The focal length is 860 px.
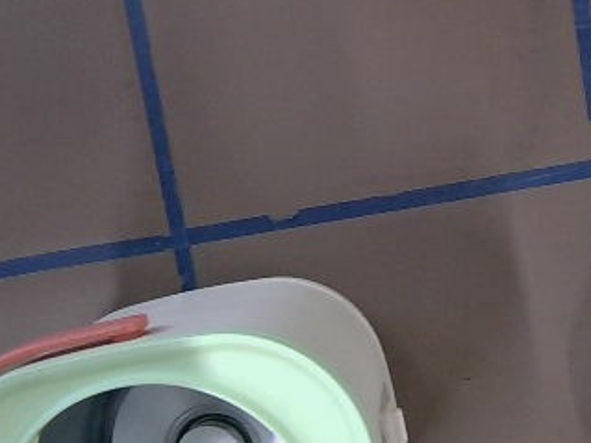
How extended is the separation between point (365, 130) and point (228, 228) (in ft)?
0.321

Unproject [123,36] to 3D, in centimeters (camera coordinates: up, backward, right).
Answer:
(10.4, -49.4, -9.6)

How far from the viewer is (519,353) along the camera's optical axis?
482mm

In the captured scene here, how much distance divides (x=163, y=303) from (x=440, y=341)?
0.157 meters

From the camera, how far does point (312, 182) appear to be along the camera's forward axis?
48.8cm

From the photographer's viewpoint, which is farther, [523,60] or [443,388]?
[443,388]

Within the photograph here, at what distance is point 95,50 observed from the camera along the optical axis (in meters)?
0.498

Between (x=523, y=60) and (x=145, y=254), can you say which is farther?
(x=145, y=254)

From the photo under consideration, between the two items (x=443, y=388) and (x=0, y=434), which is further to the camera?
(x=443, y=388)

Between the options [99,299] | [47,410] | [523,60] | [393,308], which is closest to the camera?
[47,410]

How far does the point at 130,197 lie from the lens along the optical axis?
1.670ft

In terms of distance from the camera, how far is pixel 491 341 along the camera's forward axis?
1.586 feet

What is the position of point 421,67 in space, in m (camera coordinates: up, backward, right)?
(0.085, -0.467, 0.069)

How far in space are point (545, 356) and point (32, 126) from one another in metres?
0.323

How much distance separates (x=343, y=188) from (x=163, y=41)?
12.9cm

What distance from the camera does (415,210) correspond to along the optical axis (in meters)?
0.480

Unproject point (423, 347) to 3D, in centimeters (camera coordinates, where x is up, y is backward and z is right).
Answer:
(-7.3, -49.1, 7.4)

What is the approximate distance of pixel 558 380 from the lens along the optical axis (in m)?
0.480

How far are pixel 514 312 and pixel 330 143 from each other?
142 mm

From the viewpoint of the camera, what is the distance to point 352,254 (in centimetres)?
49.0

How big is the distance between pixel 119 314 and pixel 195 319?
148 millimetres

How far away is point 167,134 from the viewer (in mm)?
499

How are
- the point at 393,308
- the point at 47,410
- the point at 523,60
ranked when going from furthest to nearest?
1. the point at 393,308
2. the point at 523,60
3. the point at 47,410
